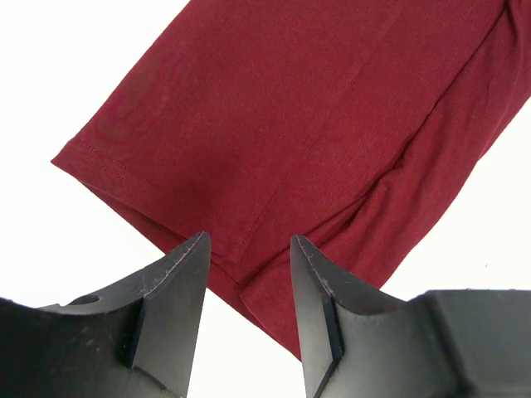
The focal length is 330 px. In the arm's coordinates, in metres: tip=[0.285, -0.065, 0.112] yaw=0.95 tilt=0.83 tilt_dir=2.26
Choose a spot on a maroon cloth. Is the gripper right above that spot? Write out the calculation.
Maroon cloth: at (334, 122)
Where the gripper would land: (220, 216)
Offset right in the picture ≈ 0.088 m
Offset up in the picture ≈ 0.071 m
Picture right, in the arm's axes = (cos(yaw), sin(yaw)) = (cos(0.95), sin(0.95)) = (0.582, 0.813)
Picture up, in the arm's axes = (-sin(yaw), cos(yaw)) = (-0.813, 0.582)
Move = offset right × picture right + offset up × picture up = 0.088 × (0.582, 0.813) + 0.071 × (-0.813, 0.582) = (-0.007, 0.113) m
Target = tip + move = (0.285, -0.065) + (-0.007, 0.113) = (0.278, 0.048) m
Distance to move = √((-0.007)² + 0.113²) = 0.113 m
Lined up (within 0.02 m)? 0.113 ≥ 0.02, so no
